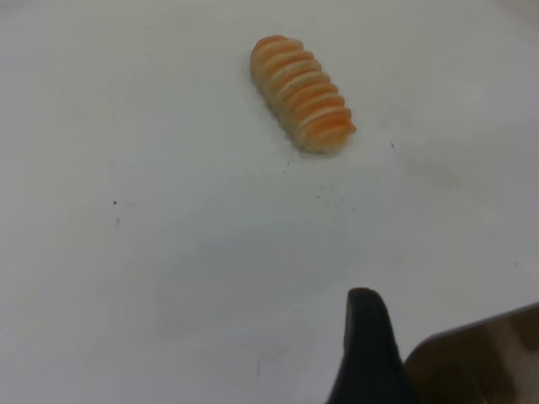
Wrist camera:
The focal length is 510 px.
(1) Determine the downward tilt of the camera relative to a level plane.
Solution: about 61 deg
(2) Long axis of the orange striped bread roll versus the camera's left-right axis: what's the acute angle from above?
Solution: about 64 deg
